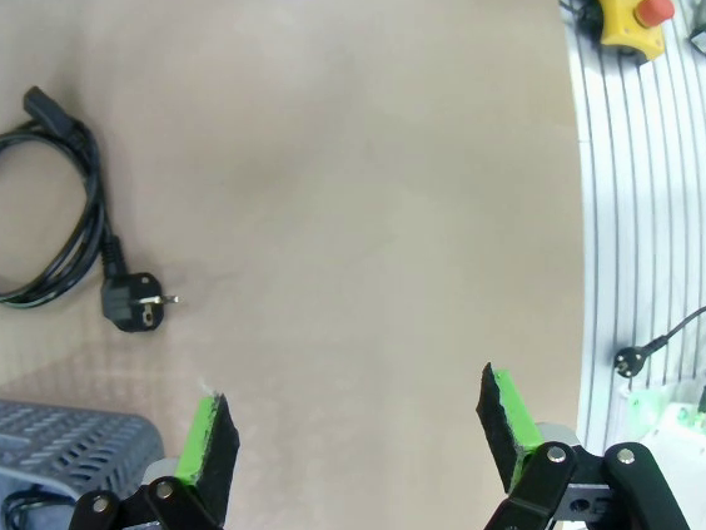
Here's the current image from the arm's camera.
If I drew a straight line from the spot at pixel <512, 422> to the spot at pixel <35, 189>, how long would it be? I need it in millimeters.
341 millimeters
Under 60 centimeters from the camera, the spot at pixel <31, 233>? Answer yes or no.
Yes
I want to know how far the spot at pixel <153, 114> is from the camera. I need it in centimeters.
28.3 centimeters
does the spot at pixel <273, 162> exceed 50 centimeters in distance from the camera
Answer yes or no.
No
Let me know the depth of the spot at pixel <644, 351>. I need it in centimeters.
43.1 centimeters
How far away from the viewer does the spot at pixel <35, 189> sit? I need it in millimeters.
278 millimeters
